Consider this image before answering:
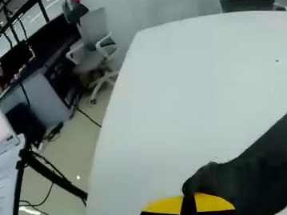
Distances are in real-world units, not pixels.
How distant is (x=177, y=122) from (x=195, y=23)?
25.09 inches

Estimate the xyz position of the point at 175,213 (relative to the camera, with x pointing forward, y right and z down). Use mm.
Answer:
(77, 14, 57)

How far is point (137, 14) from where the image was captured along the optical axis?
219.8 centimetres

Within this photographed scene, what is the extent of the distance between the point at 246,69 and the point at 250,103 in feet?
0.416

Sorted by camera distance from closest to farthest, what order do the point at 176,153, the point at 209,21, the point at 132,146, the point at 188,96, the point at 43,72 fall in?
the point at 176,153 → the point at 132,146 → the point at 188,96 → the point at 209,21 → the point at 43,72

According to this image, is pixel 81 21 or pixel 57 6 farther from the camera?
pixel 57 6

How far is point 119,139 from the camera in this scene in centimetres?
35.4

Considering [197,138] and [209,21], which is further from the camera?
[209,21]

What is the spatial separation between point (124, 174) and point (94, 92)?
1.857 meters

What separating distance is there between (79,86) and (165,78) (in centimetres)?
195.8

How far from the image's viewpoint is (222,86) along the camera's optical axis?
35.5 centimetres

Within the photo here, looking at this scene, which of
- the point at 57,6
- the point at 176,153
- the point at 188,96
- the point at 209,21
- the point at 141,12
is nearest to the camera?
the point at 176,153

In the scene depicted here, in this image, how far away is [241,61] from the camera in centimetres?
39.8

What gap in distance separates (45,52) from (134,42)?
2.235 meters

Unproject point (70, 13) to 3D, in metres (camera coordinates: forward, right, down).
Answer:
(1.882, -1.057, -1.233)

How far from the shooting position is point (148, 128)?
0.344 metres

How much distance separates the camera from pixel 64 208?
3.785 ft

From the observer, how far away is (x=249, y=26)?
564 mm

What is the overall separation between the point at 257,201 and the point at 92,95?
204.7 cm

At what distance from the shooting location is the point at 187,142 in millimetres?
286

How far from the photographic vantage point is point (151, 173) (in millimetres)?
268

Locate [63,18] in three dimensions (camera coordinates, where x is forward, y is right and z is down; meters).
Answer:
(2.287, -1.392, -1.441)

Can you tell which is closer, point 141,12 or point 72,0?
point 72,0
